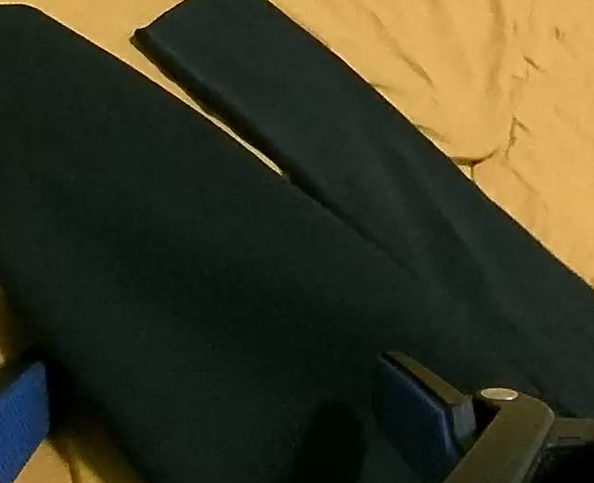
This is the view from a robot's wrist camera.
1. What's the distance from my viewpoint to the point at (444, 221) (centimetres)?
32.2
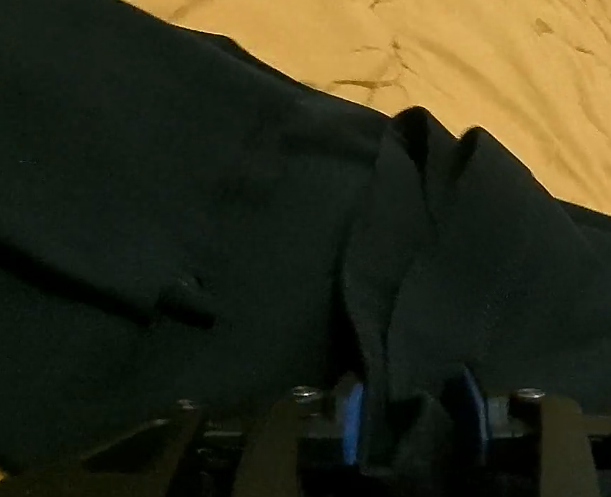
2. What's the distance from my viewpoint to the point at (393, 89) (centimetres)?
30.0
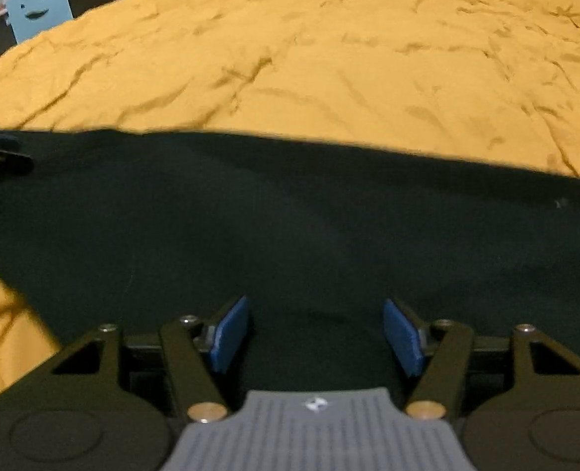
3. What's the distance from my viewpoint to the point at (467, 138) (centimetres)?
28.8
